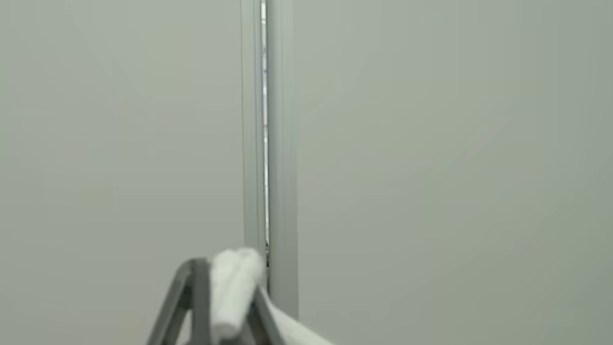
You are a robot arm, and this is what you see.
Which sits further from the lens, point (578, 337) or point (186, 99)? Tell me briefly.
The farther one is point (578, 337).
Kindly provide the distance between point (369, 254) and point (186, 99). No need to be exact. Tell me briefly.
approx 327 millimetres
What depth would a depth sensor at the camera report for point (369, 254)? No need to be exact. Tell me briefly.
Depth: 775 millimetres.
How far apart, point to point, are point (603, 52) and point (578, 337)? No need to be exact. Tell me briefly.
483 millimetres or so.
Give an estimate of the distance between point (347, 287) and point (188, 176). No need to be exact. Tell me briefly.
About 263 millimetres, straight-line.
